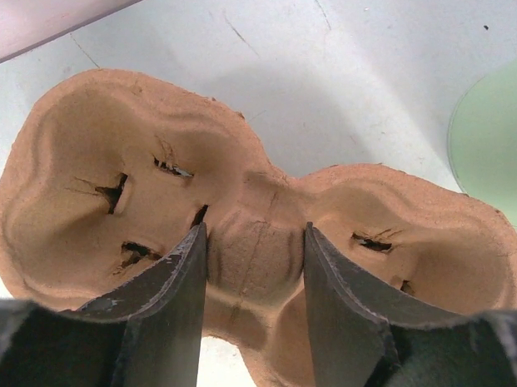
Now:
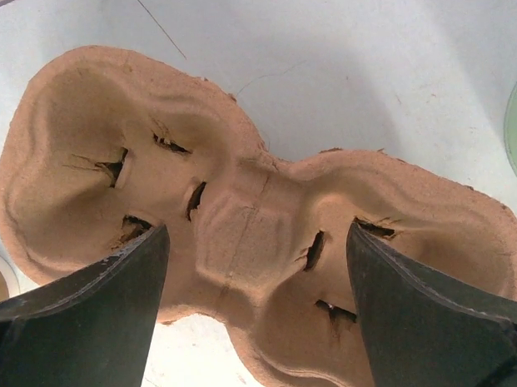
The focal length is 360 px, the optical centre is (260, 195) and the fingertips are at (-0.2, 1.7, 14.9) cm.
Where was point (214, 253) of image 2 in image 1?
[226, 270]
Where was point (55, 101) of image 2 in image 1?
[60, 122]
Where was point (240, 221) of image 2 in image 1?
[252, 236]
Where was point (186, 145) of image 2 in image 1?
[189, 167]
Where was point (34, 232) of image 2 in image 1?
[31, 259]
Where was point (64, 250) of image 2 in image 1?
[63, 276]
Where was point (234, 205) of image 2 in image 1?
[245, 220]
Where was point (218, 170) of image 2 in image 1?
[221, 191]
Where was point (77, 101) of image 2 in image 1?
[81, 123]
